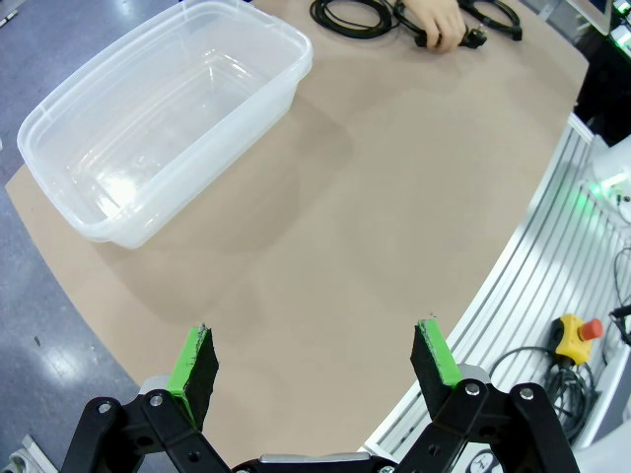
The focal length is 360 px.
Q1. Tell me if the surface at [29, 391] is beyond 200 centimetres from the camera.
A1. No

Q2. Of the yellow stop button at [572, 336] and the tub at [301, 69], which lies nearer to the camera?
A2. The tub

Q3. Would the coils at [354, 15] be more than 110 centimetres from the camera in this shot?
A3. No

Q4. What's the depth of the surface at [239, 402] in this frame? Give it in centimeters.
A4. 35.5 centimetres

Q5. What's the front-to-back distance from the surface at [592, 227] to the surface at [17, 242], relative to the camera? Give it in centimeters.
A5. 52.1 centimetres

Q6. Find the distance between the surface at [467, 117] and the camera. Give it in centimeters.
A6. 51.9 centimetres

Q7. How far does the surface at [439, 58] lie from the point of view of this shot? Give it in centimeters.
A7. 55.7 centimetres

